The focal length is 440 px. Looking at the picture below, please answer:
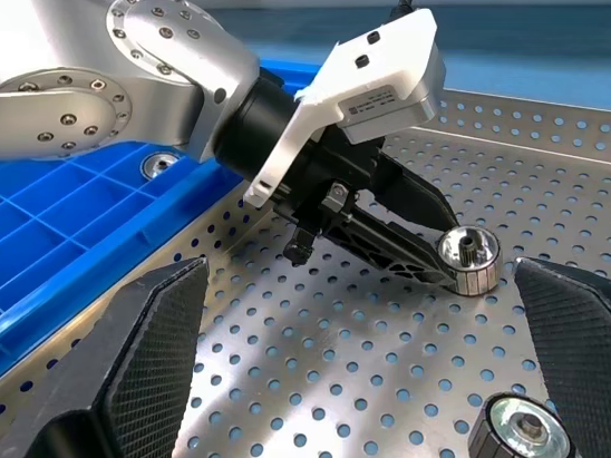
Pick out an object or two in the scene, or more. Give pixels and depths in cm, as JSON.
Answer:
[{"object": "steel tray", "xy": [326, 395], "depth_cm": 22.2}]

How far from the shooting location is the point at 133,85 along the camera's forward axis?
175 mm

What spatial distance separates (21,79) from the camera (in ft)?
0.50

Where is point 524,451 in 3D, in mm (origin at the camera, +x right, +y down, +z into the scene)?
(81, 82, 160)

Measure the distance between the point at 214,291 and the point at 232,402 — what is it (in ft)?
0.27

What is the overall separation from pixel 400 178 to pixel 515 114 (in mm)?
137

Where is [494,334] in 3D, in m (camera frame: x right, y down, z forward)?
(0.099, 0.056, 0.229)

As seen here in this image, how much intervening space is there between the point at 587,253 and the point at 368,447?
0.552ft

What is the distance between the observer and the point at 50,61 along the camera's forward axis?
0.15 m

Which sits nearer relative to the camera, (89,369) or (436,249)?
(89,369)

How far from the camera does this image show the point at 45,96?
0.16 metres

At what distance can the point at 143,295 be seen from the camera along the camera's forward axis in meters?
0.08

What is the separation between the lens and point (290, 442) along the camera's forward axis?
0.21 meters

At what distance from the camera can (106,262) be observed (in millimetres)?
244

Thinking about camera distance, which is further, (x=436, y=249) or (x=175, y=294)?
(x=436, y=249)

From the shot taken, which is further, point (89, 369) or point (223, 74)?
point (223, 74)

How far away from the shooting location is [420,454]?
0.636 ft

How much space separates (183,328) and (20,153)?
134mm
